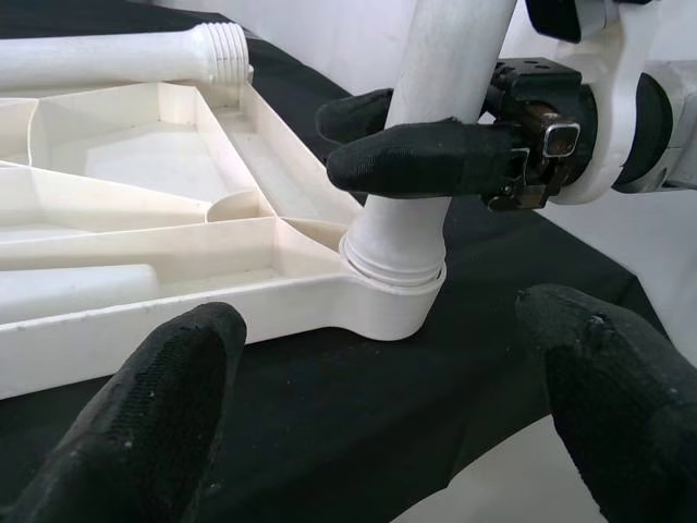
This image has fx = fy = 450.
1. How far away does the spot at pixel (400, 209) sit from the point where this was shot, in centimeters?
20.3 centimeters
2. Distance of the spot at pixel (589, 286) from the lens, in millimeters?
328 millimeters
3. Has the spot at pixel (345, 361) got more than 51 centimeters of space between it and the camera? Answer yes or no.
no
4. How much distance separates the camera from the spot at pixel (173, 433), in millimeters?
67 millimeters
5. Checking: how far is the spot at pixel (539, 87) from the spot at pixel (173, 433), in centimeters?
16.7 centimeters
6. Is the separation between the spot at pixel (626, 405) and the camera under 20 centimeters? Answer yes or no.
yes
